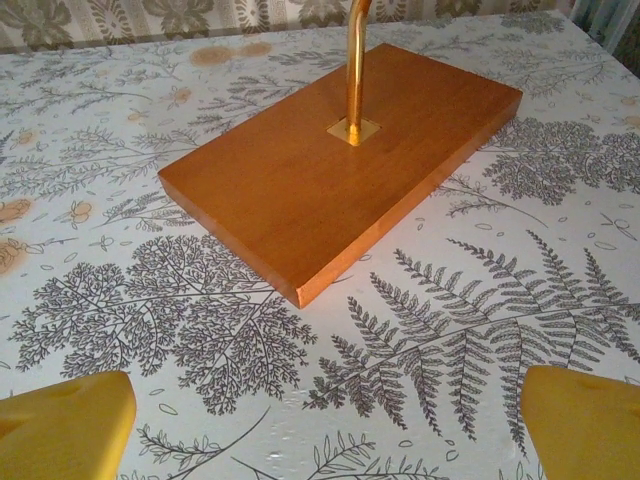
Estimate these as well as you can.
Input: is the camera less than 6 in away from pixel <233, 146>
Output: no
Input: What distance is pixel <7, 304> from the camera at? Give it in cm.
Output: 19.3 cm
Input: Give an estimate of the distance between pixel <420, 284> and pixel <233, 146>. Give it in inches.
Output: 5.4 in
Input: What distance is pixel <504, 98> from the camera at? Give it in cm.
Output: 25.6 cm
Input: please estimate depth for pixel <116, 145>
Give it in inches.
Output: 10.8 in
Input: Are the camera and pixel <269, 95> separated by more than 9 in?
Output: yes
